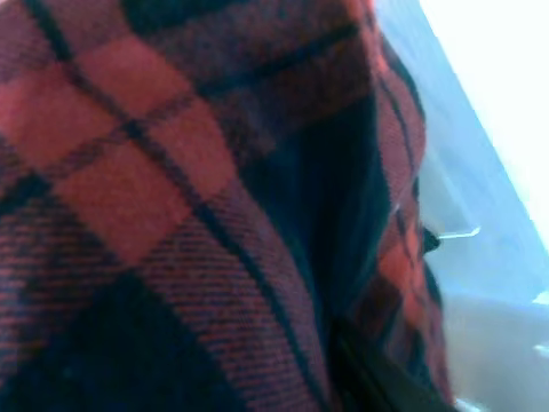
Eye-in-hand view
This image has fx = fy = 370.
Input: Should the end effector go left or right so it's aligned with the red plaid shirt at (100,206)? Tell me briefly.
Output: Left, no doubt.
Input: in gripper frame, up/down to the red plaid shirt at (100,206)? Tell me briefly.
Output: Shift 47mm up to line up.
